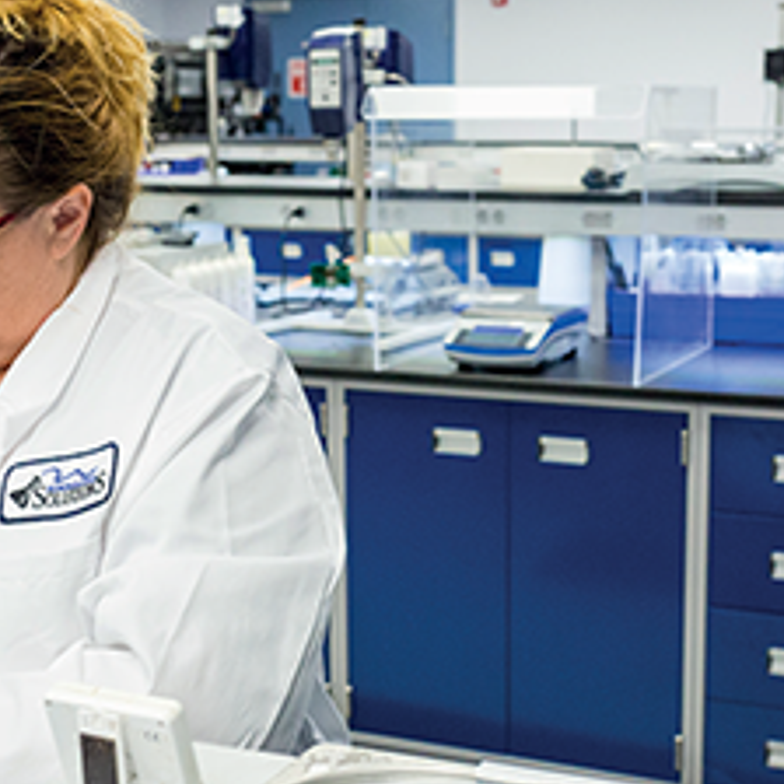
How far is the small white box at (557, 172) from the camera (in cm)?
340.8
